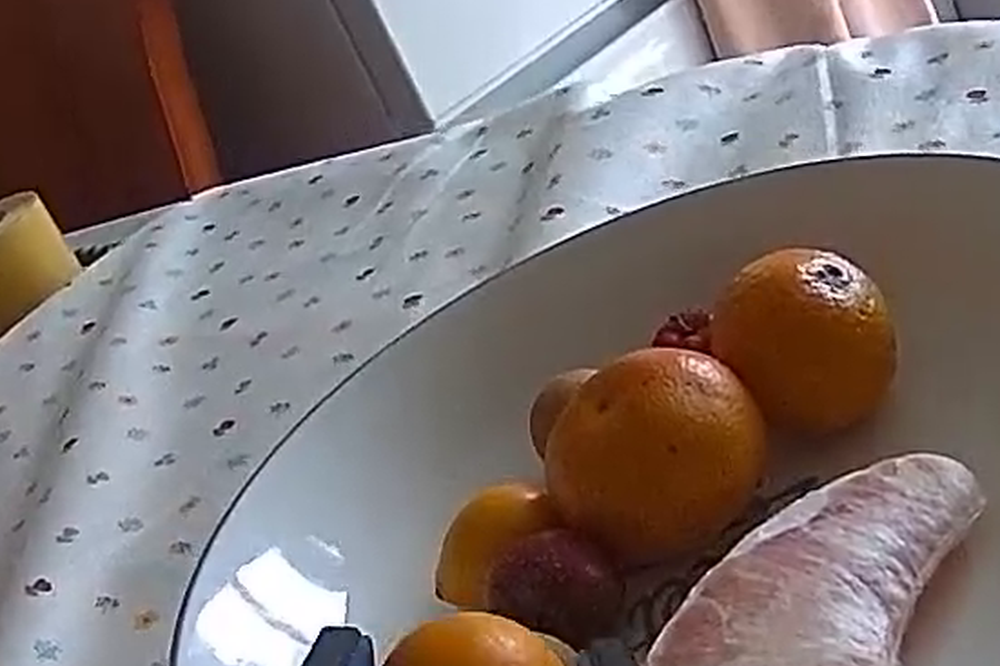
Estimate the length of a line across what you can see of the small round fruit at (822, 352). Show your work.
Real size ≈ 3.9 cm
Edges: (749, 264), (873, 413)
Size in pixels = √((873 − 749)² + (413 − 264)²) = 194 px
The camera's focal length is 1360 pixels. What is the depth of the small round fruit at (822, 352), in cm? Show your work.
Distance from the camera = focal length × real size / size in pixels = 1360 × 3.9 / 194 = 27.3 cm
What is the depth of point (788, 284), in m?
0.260
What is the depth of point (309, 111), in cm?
114.3
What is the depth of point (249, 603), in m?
0.266
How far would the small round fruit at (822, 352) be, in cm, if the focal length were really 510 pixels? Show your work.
Distance from the camera = focal length × real size / size in pixels = 510 × 3.9 / 194 = 10.3 cm
